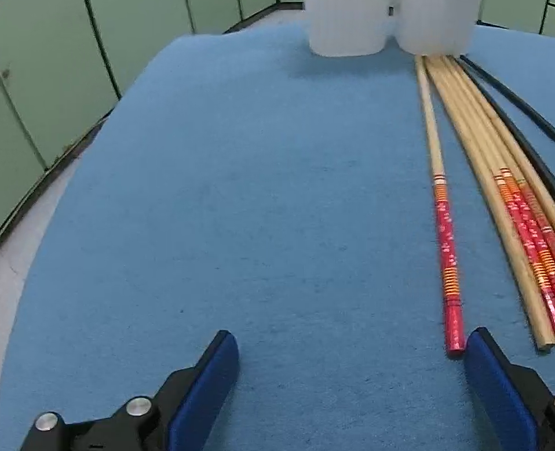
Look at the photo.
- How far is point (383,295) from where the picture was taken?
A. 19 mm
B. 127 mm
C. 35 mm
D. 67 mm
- B
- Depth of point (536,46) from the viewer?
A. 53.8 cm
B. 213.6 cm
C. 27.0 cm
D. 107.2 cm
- C
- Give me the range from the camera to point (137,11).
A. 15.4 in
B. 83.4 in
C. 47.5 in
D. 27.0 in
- C
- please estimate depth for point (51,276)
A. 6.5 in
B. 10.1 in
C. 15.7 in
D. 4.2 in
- A
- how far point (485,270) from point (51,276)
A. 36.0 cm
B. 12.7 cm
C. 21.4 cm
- C
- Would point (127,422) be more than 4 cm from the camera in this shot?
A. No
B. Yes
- B
